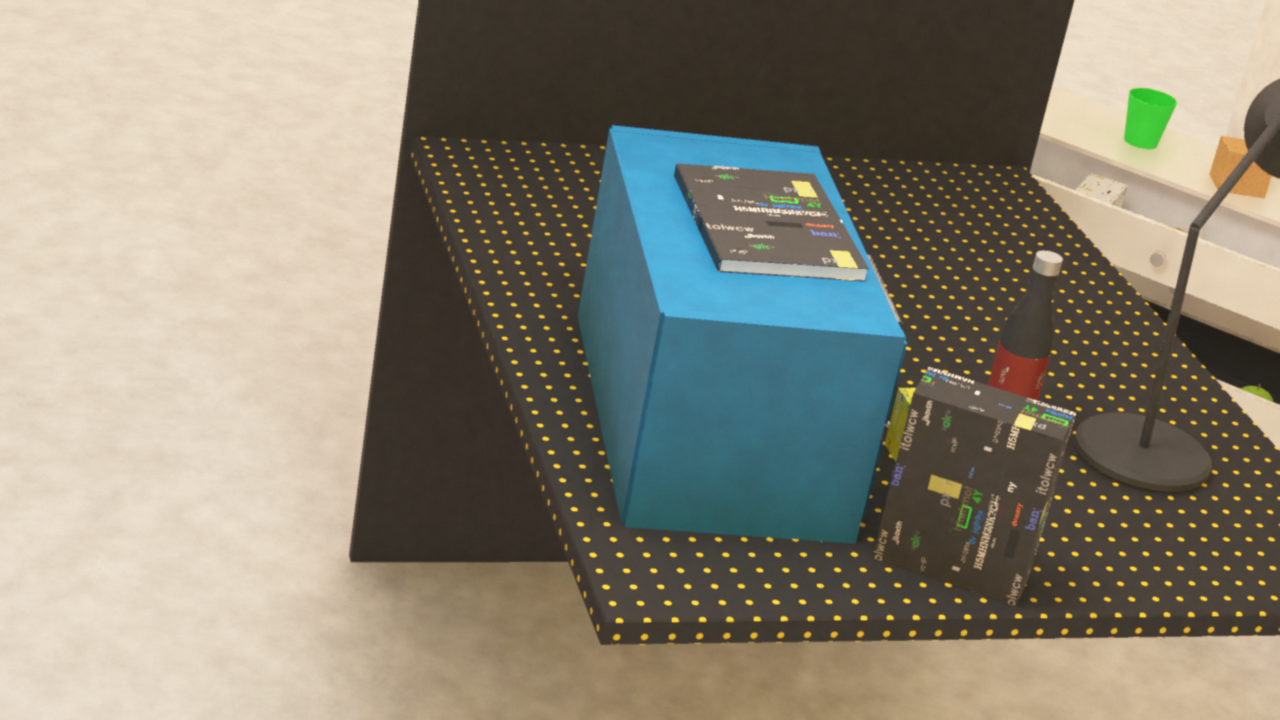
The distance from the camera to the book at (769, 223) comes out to 2.56 m.
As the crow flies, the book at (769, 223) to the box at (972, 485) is 0.37 m.
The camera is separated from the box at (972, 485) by 2.42 m.
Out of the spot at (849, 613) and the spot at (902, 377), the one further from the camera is the spot at (902, 377).
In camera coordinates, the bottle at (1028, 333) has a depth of 2.70 m.
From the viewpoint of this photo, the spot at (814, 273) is 2.49 m away.
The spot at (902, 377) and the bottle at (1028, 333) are 0.22 m apart.
